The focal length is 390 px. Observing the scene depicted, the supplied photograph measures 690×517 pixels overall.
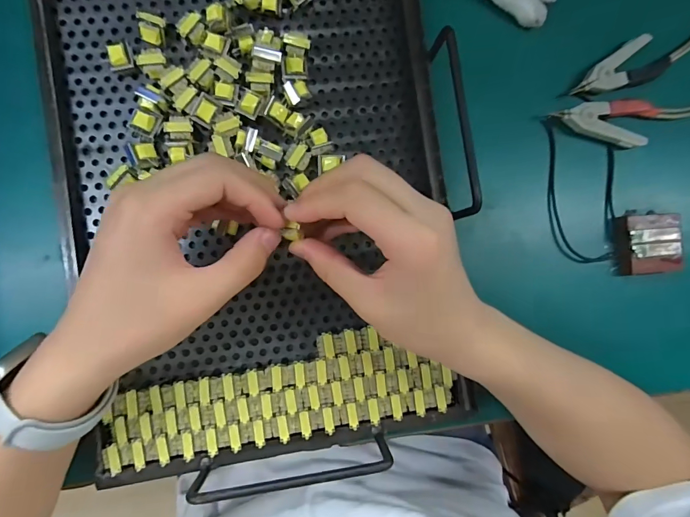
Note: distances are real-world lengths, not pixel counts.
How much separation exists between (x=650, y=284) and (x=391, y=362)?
0.904 feet

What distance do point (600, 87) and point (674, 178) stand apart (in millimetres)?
172

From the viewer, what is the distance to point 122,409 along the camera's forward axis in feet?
0.88

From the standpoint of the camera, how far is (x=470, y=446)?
45.7cm

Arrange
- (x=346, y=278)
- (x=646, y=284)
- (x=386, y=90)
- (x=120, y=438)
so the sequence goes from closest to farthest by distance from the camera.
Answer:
(x=346, y=278) → (x=120, y=438) → (x=386, y=90) → (x=646, y=284)

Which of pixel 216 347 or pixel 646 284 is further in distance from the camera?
pixel 646 284

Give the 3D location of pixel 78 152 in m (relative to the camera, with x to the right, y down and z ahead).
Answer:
(-0.194, -0.077, 0.284)

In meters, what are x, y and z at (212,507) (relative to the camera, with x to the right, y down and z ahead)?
(-0.136, 0.256, 0.400)

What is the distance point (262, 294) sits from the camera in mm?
295

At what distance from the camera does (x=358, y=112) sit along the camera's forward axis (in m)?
0.30

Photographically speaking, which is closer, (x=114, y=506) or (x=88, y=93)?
(x=88, y=93)

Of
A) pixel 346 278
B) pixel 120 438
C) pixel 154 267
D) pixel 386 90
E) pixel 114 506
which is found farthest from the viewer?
pixel 114 506

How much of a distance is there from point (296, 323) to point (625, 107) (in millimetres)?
313

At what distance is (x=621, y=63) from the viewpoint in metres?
0.32

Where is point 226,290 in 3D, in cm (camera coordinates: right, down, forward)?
(-6.1, 1.7, 20.2)

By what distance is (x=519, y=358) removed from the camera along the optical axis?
237mm

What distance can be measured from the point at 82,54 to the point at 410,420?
0.36 meters

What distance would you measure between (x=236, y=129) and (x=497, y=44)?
23.0cm

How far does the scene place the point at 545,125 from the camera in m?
0.32

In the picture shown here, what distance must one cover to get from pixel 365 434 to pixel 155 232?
0.666 feet

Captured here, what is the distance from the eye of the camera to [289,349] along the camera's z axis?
0.30 metres

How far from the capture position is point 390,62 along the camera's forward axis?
0.31 m

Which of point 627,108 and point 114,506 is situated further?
point 114,506
